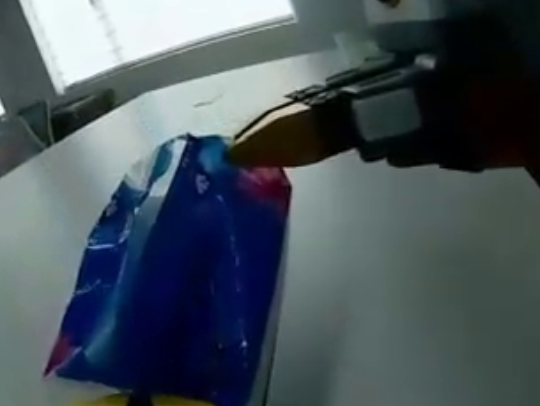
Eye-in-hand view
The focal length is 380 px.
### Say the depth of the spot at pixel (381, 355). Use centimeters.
The spot at pixel (381, 355) has a depth from the camera of 19.2cm.

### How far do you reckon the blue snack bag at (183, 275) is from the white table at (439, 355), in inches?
A straight line from the blue snack bag at (183, 275) to the white table at (439, 355) would be 6.0in long.

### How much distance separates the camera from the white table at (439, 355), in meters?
Along the camera's viewing axis, the white table at (439, 355) is 0.182m out.

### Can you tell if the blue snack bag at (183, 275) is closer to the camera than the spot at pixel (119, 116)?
Yes.

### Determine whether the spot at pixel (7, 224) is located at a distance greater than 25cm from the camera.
Yes.

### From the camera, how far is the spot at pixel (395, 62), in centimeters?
The depth of the spot at pixel (395, 62) is 19.8cm.

